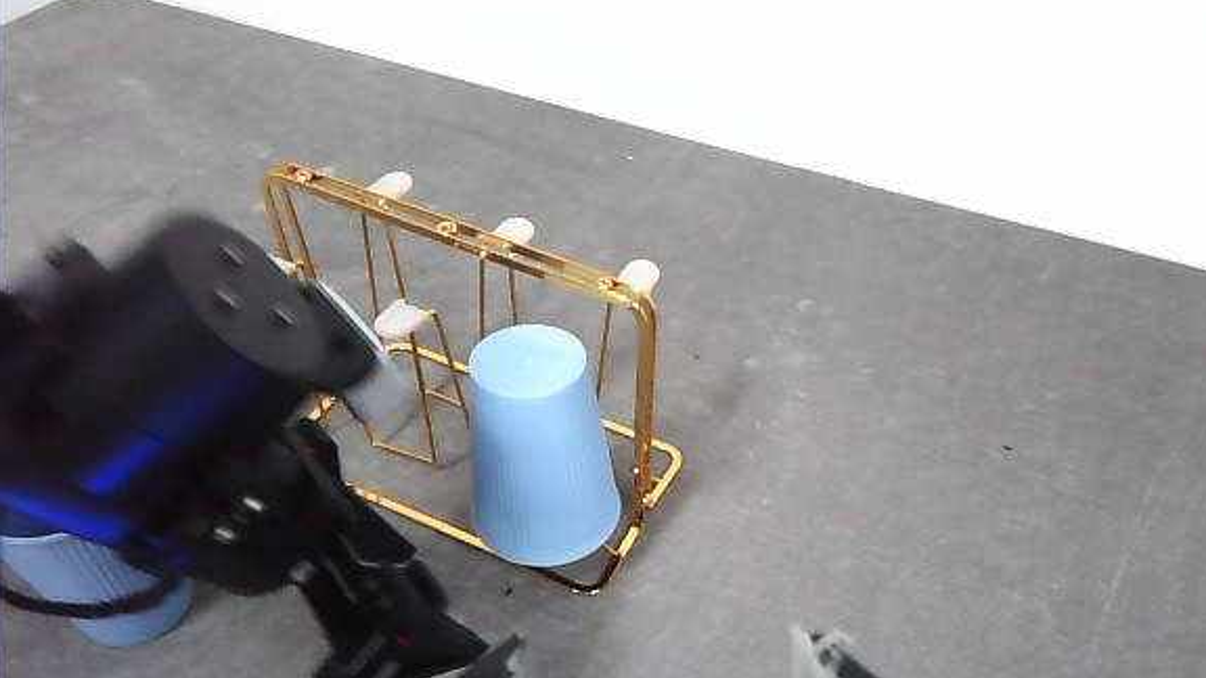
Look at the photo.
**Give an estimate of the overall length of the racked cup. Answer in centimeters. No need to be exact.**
about 13cm

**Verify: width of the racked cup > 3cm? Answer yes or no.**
yes

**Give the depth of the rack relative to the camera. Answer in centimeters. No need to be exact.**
about 51cm

